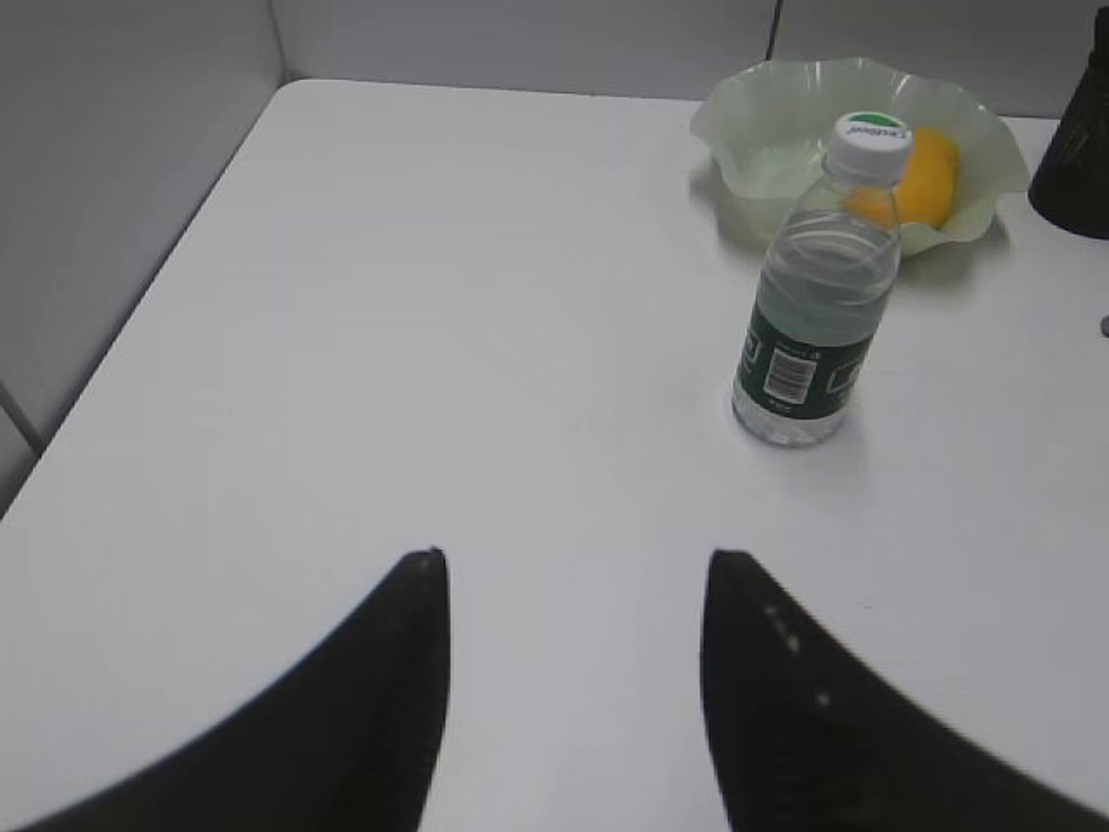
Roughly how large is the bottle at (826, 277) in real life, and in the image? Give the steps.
Real span ≈ 17.0 cm
Edges: (770, 440), (884, 114)
Span in pixels = √((884 − 770)² + (440 − 114)²) = 345 px
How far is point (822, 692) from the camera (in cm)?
8.1
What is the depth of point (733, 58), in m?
0.680
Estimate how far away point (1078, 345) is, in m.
0.508
